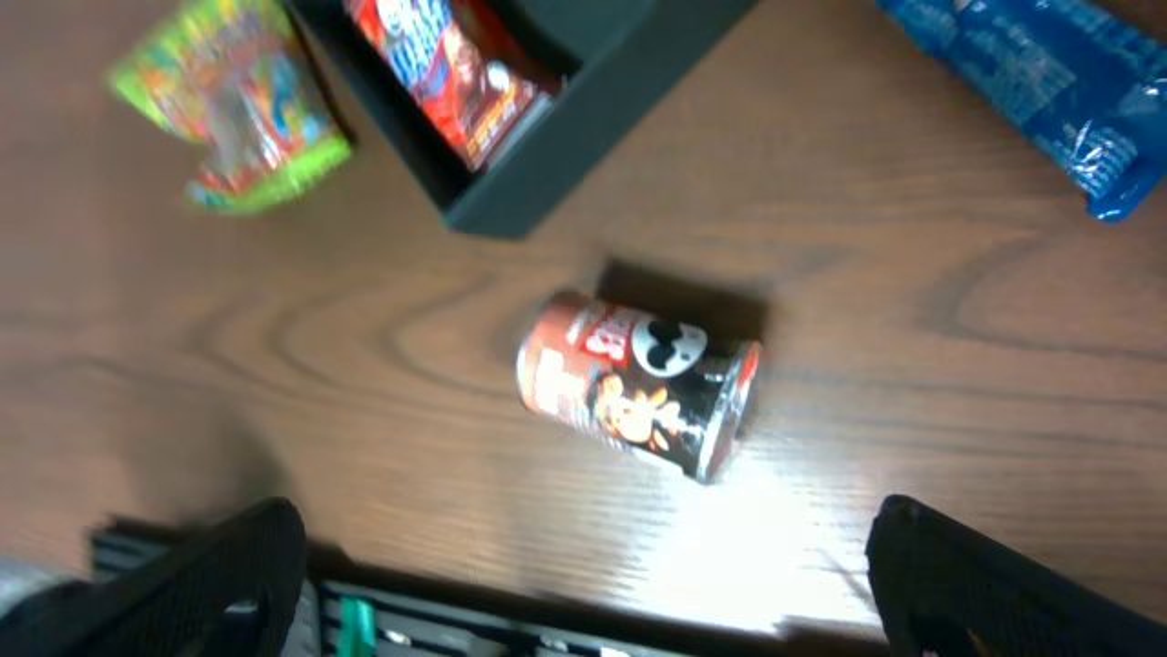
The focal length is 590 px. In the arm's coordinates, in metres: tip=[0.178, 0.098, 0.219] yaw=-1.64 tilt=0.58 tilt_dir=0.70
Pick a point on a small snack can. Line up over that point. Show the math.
Small snack can: at (626, 373)
Going straight down, the gripper lands at: (766, 386)
Error right in the image ≈ -0.053 m
Error up in the image ≈ 0.010 m
Image right, in the arm's axes = (cos(yaw), sin(yaw)) = (cos(-1.64), sin(-1.64)) = (-0.069, -0.998)
Image up, in the arm's axes = (-sin(yaw), cos(yaw)) = (0.998, -0.069)
Move = error right × image right + error up × image up = -0.053 × (-0.069, -0.998) + 0.010 × (0.998, -0.069) = (0.014, 0.052) m
Goal = tip + move = (0.178, 0.098) + (0.014, 0.052) = (0.192, 0.150) m
Length of the move = √(0.014² + 0.052²) = 0.054 m
Lined up before moving (within 0.02 m)? 0.054 ≥ 0.02, so no
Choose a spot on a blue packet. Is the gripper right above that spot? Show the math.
Blue packet: at (1067, 70)
Going straight down, the gripper lands at: (766, 386)
Error right in the image ≈ 0.112 m
Error up in the image ≈ 0.130 m
Image right, in the arm's axes = (cos(yaw), sin(yaw)) = (cos(-1.64), sin(-1.64)) = (-0.069, -0.998)
Image up, in the arm's axes = (-sin(yaw), cos(yaw)) = (0.998, -0.069)
Move = error right × image right + error up × image up = 0.112 × (-0.069, -0.998) + 0.130 × (0.998, -0.069) = (0.122, -0.121) m
Goal = tip + move = (0.178, 0.098) + (0.122, -0.121) = (0.300, -0.023) m
Length of the move = √(0.122² + (-0.121)²) = 0.172 m
Lined up (within 0.02 m)? 0.172 ≥ 0.02, so no
